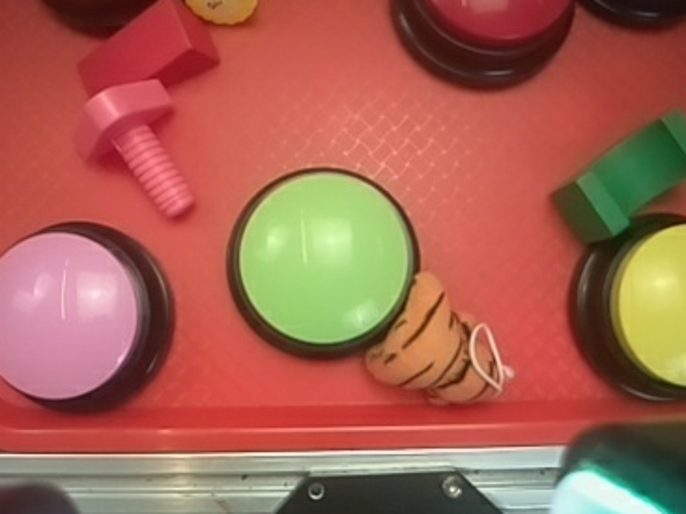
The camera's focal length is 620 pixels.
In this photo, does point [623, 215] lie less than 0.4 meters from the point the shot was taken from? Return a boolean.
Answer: true
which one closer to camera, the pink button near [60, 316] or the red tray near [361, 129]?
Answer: the pink button
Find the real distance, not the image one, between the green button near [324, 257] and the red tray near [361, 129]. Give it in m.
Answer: roughly 0.076 meters
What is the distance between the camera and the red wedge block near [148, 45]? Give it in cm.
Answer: roughly 28.6 centimeters
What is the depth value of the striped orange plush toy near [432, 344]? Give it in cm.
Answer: roughly 25.2 centimeters
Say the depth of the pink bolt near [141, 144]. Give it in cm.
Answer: roughly 27.5 centimeters
